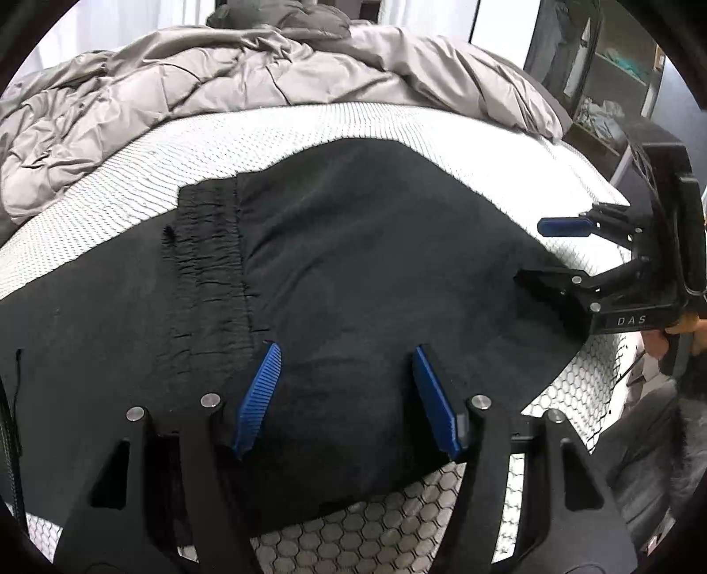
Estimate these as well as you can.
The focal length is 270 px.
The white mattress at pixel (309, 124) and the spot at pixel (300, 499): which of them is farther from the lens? That's the white mattress at pixel (309, 124).
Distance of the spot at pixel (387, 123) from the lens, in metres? Estimated at 0.441 metres.
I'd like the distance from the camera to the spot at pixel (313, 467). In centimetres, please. Its depth is about 11.1 centimetres.
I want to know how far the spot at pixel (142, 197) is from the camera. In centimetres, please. 24.7 centimetres or so.
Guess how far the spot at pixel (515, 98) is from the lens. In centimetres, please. Somewhere near 54.2 centimetres.
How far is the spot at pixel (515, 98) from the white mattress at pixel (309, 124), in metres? Looks like 0.623 metres.
